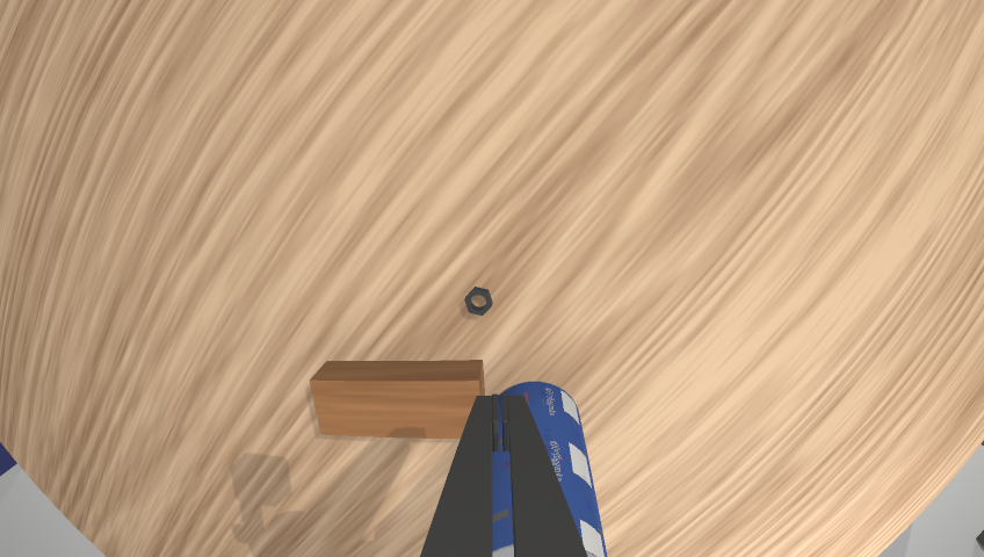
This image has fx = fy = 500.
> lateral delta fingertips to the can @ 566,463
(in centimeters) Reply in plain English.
Measured left/right from the fingertips, the can @ 566,463 sits 2.8cm right.
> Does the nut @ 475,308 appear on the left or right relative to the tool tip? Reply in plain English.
Horizontally, the nut @ 475,308 is offset from the gripper to the left.
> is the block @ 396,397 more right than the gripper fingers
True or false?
false
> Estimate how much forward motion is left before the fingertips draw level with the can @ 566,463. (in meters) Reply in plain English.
The can @ 566,463 lies ahead of the gripper tips, along the gripper axis, by 0.028m.
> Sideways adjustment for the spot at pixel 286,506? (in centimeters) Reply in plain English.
Taken left-right from the claw, the spot at pixel 286,506 is located 15.1cm left.
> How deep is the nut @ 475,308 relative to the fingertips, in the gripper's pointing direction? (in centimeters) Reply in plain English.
The approach depth from the fingertips to the nut @ 475,308 is about 10.7cm.
